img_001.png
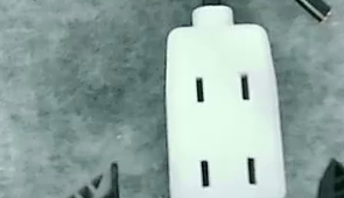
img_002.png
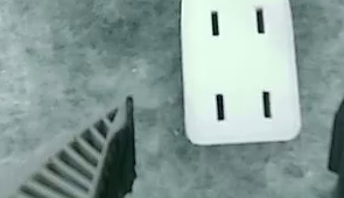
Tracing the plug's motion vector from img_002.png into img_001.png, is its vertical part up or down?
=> Down
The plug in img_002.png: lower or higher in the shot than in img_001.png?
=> Higher
